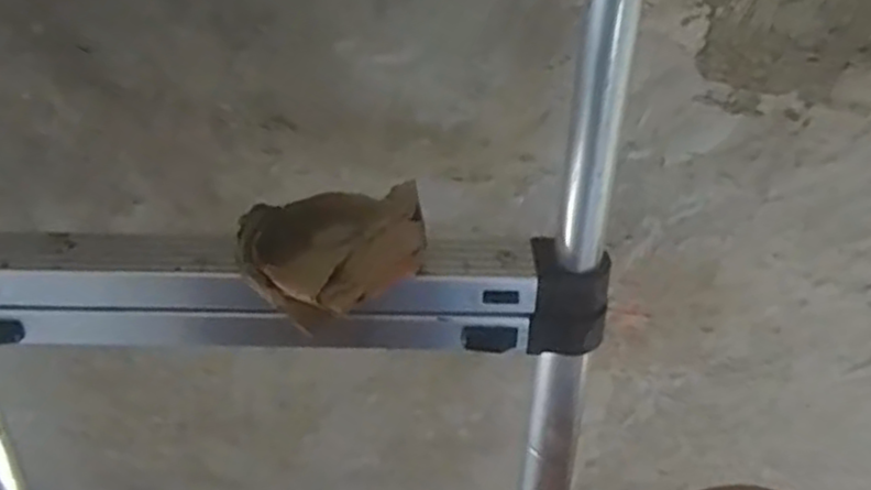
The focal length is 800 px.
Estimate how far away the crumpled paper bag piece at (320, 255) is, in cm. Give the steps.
Endpoints: (243, 273), (427, 242)
Real size ≈ 10.9 cm
Apparent size = √((427 - 243)² + (273 - 242)²) = 187 px
Depth = focal length · real size / apparent size = 800 · 10.9 / 187 = 46.6 cm
